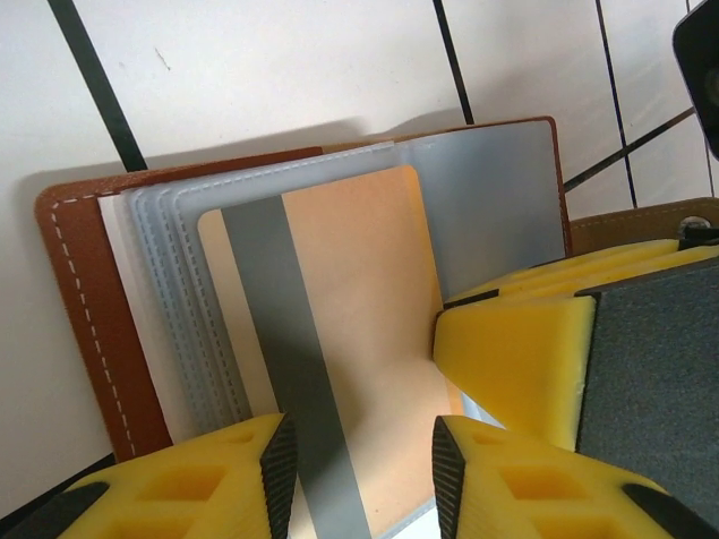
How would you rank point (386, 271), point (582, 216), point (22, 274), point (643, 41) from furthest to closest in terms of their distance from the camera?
point (643, 41) > point (582, 216) > point (386, 271) > point (22, 274)

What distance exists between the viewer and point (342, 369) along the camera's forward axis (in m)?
0.100

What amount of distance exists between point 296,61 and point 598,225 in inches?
4.77

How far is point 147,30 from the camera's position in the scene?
0.088 meters

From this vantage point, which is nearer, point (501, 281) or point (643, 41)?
point (501, 281)

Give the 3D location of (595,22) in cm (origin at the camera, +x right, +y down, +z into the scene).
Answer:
(9.9, -10.4, 18.7)

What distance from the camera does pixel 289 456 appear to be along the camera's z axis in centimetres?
9.0

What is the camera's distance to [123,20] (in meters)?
0.086

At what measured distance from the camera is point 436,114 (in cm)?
13.4

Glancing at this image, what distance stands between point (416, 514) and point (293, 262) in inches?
2.88

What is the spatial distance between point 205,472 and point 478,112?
0.128 m

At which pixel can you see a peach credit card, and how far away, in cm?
(359, 292), 10.2 cm

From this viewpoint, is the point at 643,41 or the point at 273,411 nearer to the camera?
the point at 273,411

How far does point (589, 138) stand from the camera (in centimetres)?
18.5

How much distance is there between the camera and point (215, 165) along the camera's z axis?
93 millimetres

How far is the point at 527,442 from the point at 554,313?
0.081ft

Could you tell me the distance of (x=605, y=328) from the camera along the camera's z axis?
0.269ft

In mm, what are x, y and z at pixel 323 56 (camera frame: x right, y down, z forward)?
(-9, -53, 112)
